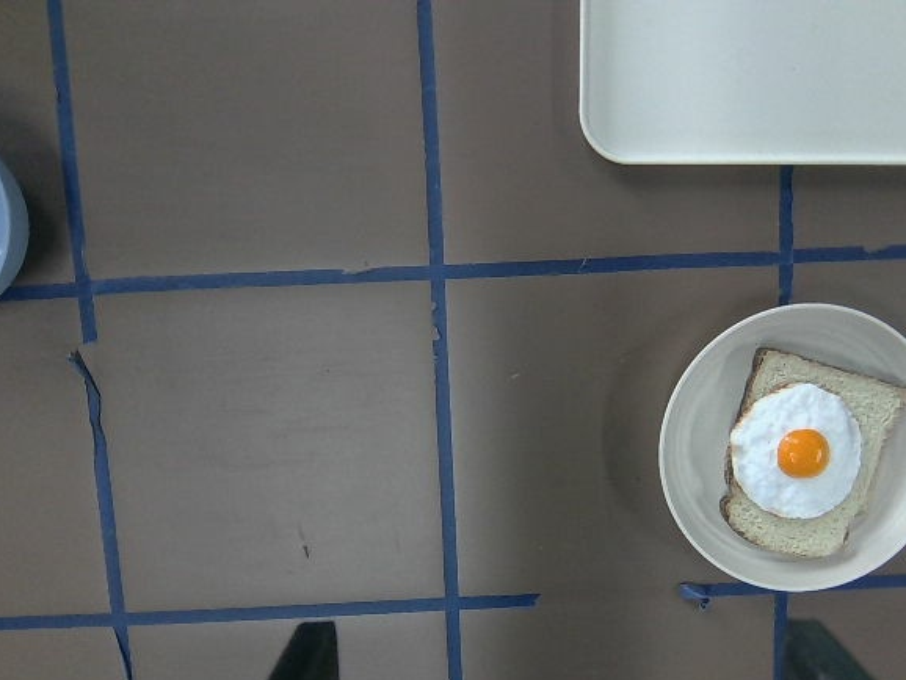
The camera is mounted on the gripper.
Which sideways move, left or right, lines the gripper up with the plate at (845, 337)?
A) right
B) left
A) right
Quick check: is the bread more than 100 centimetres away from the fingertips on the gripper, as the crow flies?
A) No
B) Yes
A) No
